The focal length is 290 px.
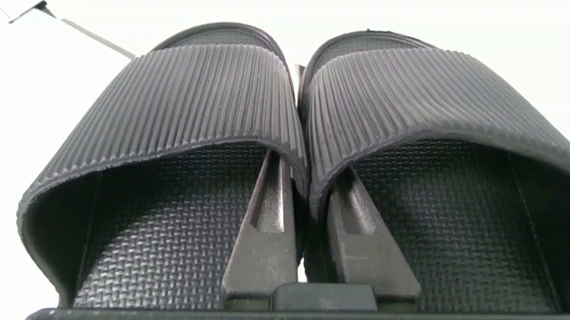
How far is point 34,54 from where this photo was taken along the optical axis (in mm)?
1650

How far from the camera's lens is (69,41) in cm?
167.6

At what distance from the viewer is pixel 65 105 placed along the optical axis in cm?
151.9

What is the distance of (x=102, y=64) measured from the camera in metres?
1.603

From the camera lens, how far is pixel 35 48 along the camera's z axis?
1667mm

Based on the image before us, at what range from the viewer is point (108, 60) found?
1.603 m

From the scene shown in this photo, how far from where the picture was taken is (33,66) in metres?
1.617

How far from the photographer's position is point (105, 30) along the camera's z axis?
1.502 meters

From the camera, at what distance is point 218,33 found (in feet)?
0.513
